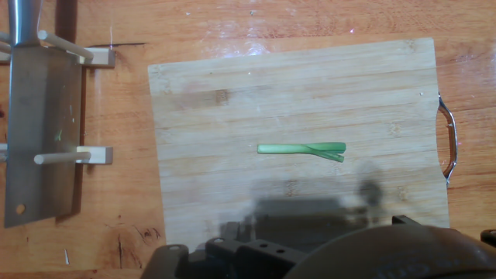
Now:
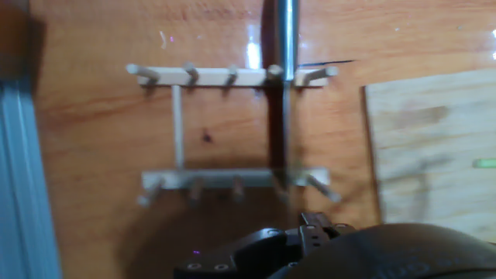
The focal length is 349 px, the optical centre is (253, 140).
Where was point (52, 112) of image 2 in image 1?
out of view
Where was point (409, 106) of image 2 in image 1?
[191, 88]
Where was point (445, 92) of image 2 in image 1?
[227, 76]
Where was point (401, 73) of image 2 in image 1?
[192, 57]
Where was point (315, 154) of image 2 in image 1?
[105, 134]
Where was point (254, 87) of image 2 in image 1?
hidden
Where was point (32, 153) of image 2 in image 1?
out of view
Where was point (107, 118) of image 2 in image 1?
out of view
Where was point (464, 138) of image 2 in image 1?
[247, 122]
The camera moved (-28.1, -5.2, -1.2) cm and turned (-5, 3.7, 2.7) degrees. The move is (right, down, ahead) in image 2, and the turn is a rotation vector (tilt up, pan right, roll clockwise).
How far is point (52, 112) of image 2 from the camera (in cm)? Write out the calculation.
Same point in image 1: out of view, so can't triangulate
Depth by eye ≈ 40.4 cm
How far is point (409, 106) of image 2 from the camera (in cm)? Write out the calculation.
Same point in image 1: (191, 88)
Lens distortion: small
Without the rotation = (191, 88) rotated by (5, -3.7, -2.7) degrees = (163, 59)
Shift in x = 163 − 409 = -246 px
Pixels from centre = 163 − 253 = -90 px
Depth = (focal length × move right − pixels from centre × move ahead) / shift = (349 × (-28.1) − (-90) × (-1.2)) / (-246) = (-9806.9 − 108) / (-246) = -9914.9 / (-246) = 40.3 cm
